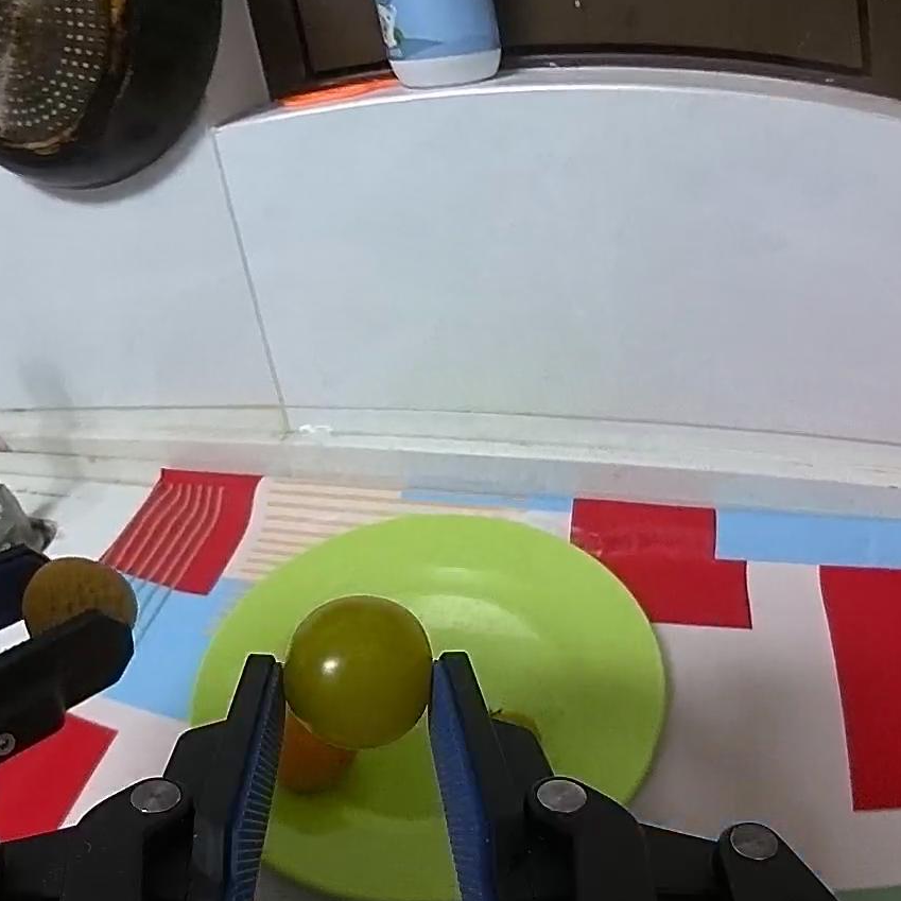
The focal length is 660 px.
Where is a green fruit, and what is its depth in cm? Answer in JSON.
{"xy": [354, 674], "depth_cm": 11.0}
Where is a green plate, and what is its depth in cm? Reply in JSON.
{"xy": [560, 645], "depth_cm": 29.7}
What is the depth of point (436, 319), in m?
0.349
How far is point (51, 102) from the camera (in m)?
0.284
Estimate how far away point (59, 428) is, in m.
0.510
